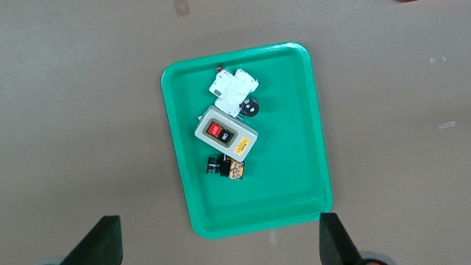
1. Find the distance between the tray seen at (284, 190) and the camera.
Roughly 63.8 cm
2. Edge to edge, how wide is the tray seen at (284, 190)?
Roughly 26.2 cm
